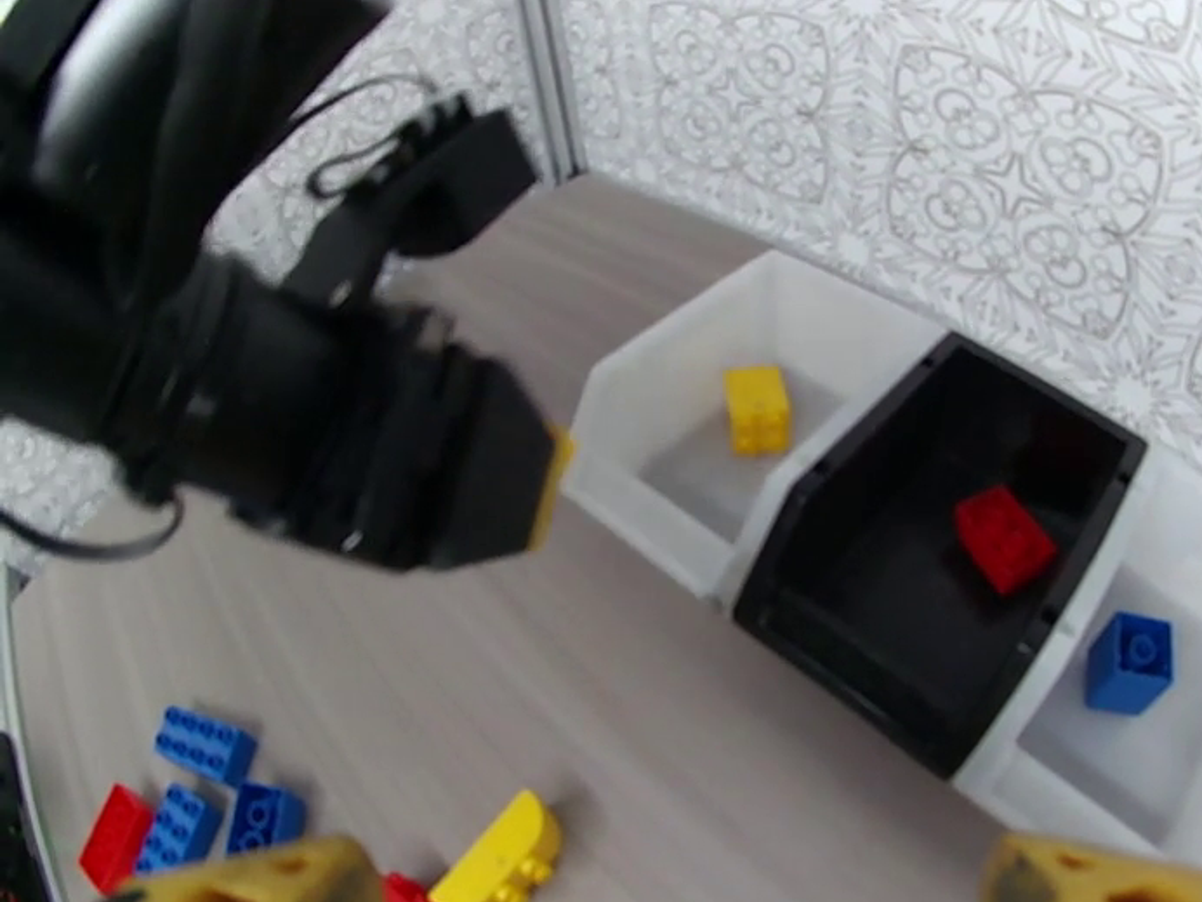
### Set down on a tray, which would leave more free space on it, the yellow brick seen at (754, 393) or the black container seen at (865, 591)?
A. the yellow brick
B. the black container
A

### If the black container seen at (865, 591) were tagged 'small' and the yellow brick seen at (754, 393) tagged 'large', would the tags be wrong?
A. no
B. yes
B

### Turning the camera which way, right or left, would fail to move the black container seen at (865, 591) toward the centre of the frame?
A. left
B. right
A

